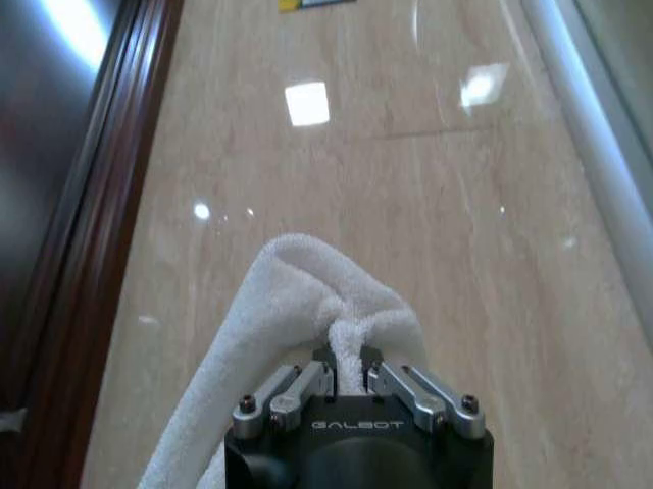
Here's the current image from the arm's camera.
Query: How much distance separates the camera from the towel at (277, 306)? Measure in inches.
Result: 8.6 in
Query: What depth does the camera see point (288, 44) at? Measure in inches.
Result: 19.5 in
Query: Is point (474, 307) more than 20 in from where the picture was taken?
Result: no
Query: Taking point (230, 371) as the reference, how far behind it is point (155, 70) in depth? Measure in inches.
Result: 10.3 in
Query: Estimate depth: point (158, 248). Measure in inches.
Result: 15.0 in
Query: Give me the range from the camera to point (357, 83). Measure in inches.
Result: 17.7 in
